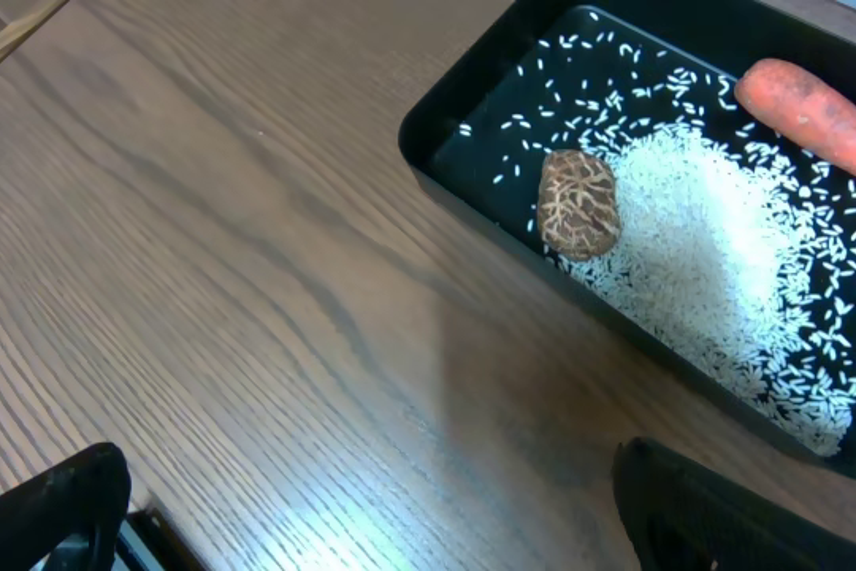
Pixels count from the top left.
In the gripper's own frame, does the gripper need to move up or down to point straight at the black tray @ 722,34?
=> It's up.
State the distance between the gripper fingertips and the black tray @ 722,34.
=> 32.5 centimetres away.
